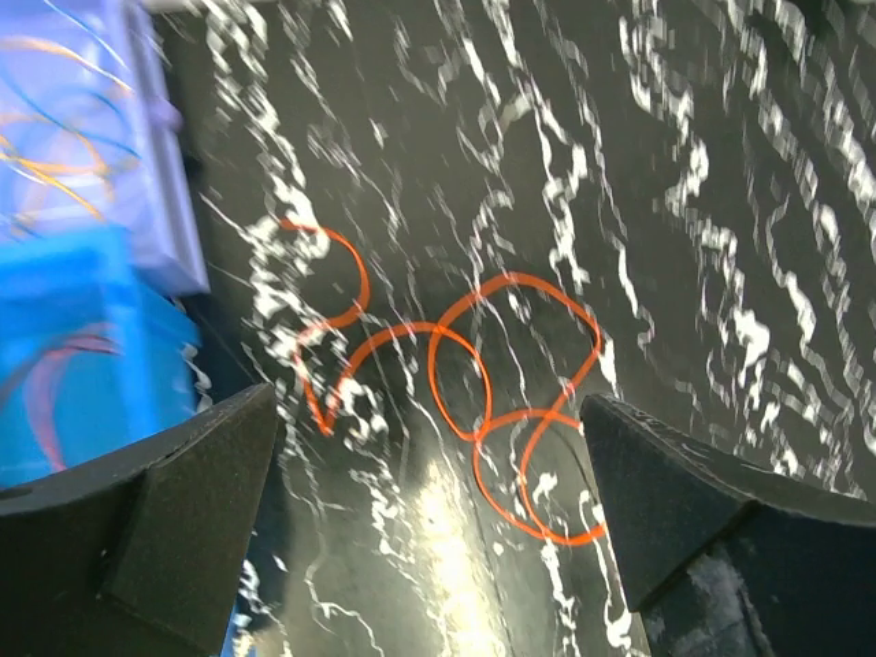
What is the distance that the fingertips are from the blue bin at <71, 281> in cm?
About 23.2 cm straight-line.
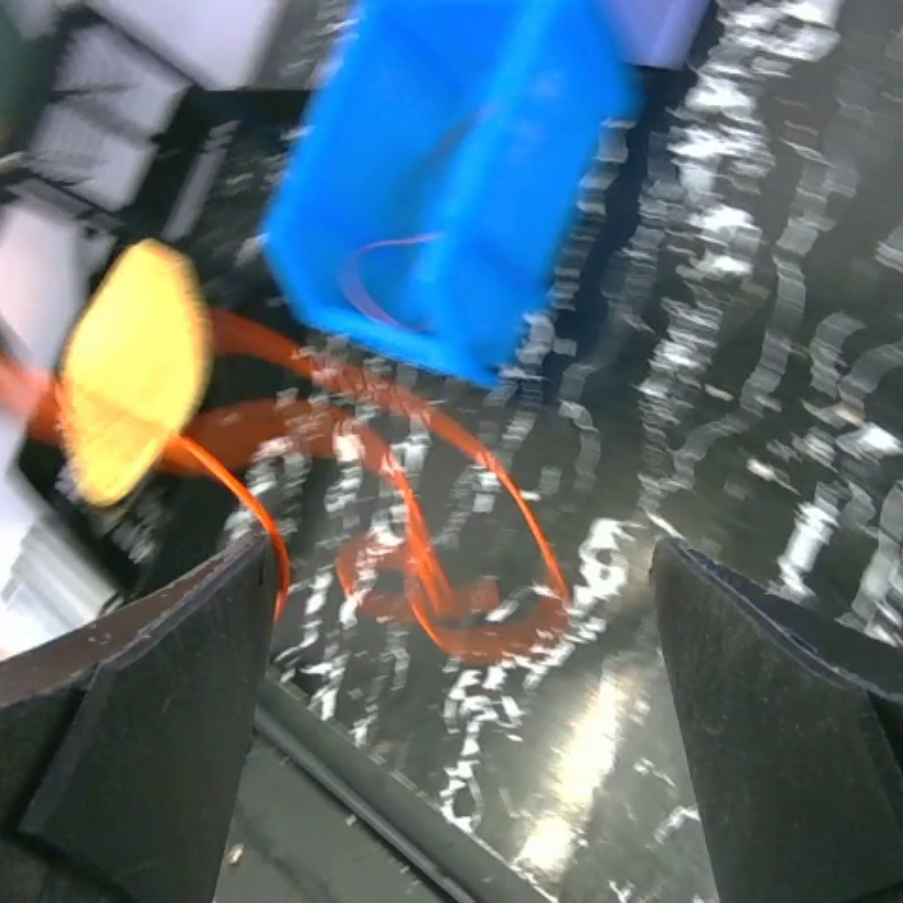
What is the distance that the fingertips are from the blue bin at <416, 224> in cm?
About 43.6 cm straight-line.
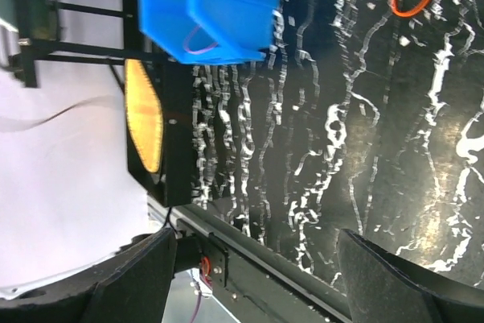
What is the distance that the fingertips are from the blue bin at <235, 24> in cm?
About 27.9 cm straight-line.
